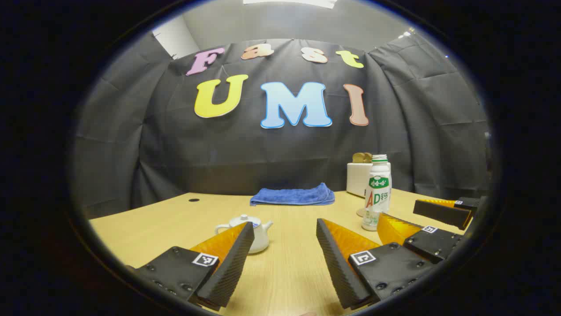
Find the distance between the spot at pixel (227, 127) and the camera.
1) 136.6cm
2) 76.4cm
2
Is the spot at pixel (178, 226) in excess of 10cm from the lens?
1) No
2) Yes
2
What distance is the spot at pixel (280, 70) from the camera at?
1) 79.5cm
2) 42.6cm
1
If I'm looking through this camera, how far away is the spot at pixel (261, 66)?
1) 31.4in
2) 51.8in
1
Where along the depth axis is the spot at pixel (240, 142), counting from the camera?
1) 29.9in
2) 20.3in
1
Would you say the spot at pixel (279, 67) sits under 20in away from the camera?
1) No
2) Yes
1
